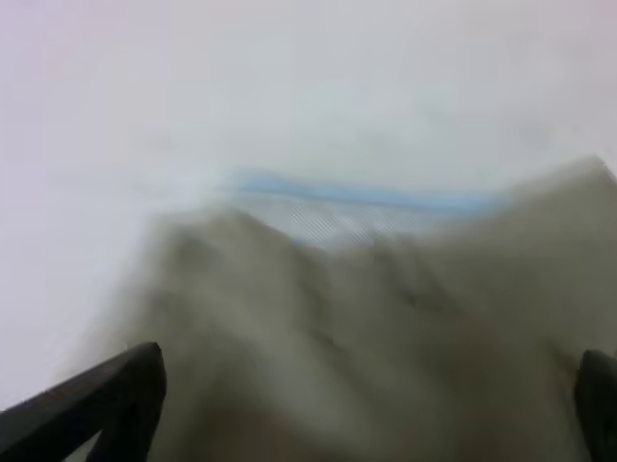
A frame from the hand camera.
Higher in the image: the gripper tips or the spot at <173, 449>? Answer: the gripper tips
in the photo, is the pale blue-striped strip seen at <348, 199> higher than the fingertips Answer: yes
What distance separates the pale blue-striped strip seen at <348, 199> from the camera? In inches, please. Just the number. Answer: 10.1
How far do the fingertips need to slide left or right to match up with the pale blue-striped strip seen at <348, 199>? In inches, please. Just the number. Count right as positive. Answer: -0.6
